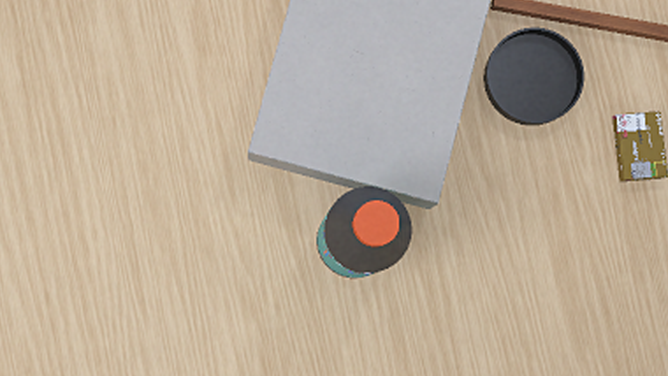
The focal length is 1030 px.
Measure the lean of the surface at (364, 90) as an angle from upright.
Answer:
90°
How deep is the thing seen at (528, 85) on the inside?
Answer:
12 mm
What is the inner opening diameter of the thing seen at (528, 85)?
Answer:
77 mm
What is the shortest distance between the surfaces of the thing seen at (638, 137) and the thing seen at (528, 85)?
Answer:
35 mm
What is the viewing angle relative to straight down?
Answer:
8°
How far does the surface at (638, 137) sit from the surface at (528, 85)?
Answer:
101 mm
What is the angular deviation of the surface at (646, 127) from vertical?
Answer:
90°
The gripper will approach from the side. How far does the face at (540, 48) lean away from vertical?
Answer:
90°
